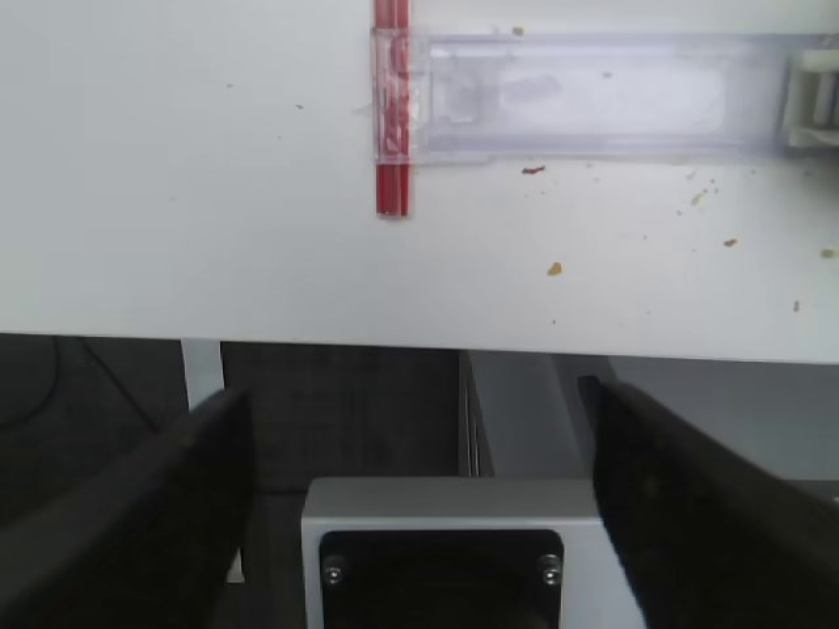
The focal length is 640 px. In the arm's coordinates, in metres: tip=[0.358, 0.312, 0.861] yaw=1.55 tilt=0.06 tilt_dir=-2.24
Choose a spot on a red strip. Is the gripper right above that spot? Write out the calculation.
Red strip: at (400, 197)
Going straight down, the gripper lands at: (435, 268)
Error right in the image ≈ -0.012 m
Error up in the image ≈ 0.025 m
Image right, in the arm's axes = (cos(yaw), sin(yaw)) = (cos(1.55), sin(1.55)) = (0.021, 1.000)
Image up, in the arm's axes = (-sin(yaw), cos(yaw)) = (-1.000, 0.021)
Move = error right × image right + error up × image up = -0.012 × (0.021, 1.000) + 0.025 × (-1.000, 0.021) = (-0.025, -0.011) m
Goal = tip + move = (0.358, 0.312) + (-0.025, -0.011) = (0.333, 0.301) m
Distance to move = √((-0.025)² + (-0.011)²) = 0.027 m
Lined up (within 0.02 m)? 0.027 ≥ 0.02, so no
